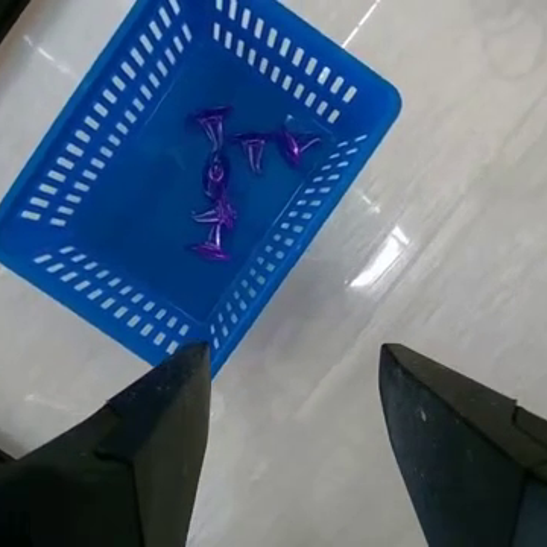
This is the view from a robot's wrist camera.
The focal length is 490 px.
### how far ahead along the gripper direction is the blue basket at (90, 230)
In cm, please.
It's 14.8 cm.

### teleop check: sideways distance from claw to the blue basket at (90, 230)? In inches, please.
From here, 3.7 in left.

